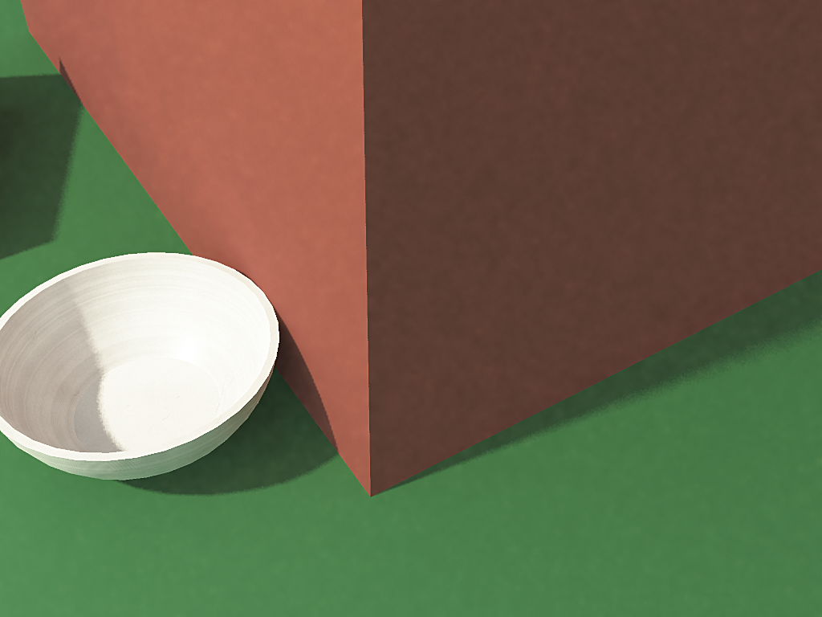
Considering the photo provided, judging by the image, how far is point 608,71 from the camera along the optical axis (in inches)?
9.85

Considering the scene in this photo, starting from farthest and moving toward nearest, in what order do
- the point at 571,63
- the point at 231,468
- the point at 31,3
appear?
the point at 31,3 > the point at 231,468 > the point at 571,63

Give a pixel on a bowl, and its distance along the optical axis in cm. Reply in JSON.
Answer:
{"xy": [134, 364], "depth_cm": 34.7}

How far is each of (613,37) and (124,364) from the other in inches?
8.35

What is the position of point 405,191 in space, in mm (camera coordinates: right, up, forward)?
(-1, 30, 234)

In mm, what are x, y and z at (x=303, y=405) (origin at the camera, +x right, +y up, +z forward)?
(-39, -35, 339)

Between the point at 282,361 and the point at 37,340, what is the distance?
87mm

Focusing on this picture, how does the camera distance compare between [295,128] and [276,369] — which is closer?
[295,128]

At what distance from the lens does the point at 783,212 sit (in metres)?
0.35

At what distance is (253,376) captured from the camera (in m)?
0.33

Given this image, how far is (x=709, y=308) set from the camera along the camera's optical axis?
14.38 inches

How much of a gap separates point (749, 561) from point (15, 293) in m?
0.30

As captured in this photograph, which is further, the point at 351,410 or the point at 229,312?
the point at 229,312

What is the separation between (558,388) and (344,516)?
91 millimetres

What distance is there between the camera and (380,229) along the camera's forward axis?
0.24m

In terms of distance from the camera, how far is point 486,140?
0.24m

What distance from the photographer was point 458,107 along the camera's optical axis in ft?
0.75

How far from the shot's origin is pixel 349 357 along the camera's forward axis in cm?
27.8
